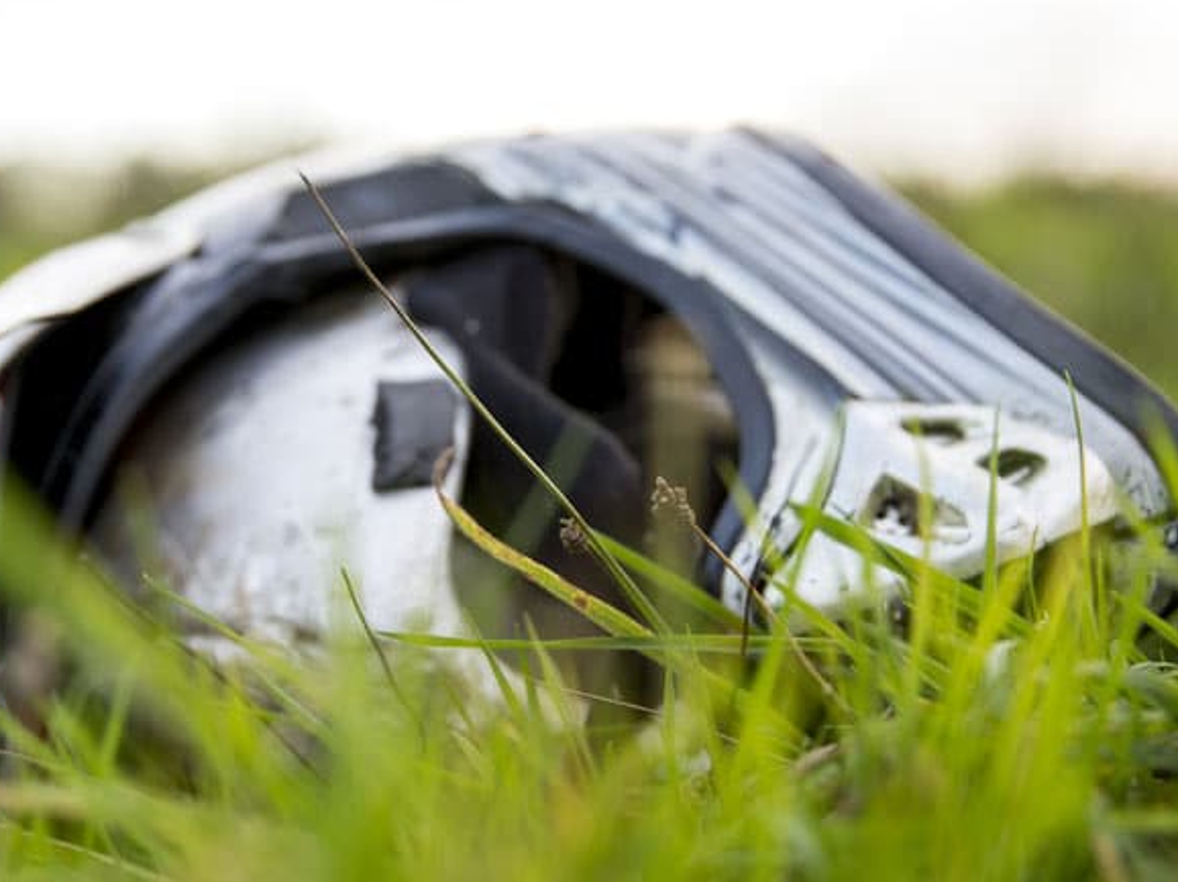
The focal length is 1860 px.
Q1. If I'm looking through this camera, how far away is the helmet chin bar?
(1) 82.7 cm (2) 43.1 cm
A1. 2

